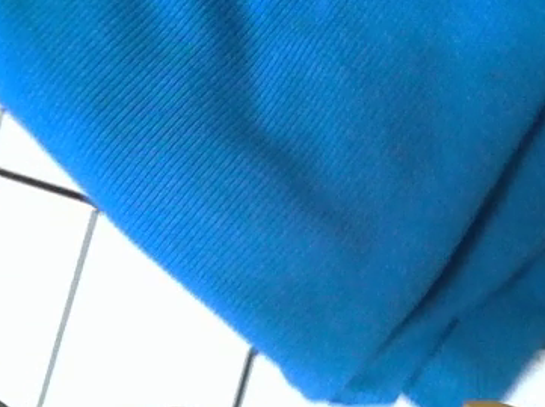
- lens-to-spot at (228, 207) distance: 14 cm.
- camera range to the spot at (495, 314): 15 cm.
- the spot at (21, 395) or the spot at (349, 290) in front: The spot at (349, 290).
- the spot at (304, 195) camera distance: 14 cm.
- the spot at (483, 394) depth from viewpoint: 15 cm.
- Euclidean distance the spot at (298, 269) to the spot at (304, 195): 2 cm.
- range to the spot at (298, 269): 14 cm.
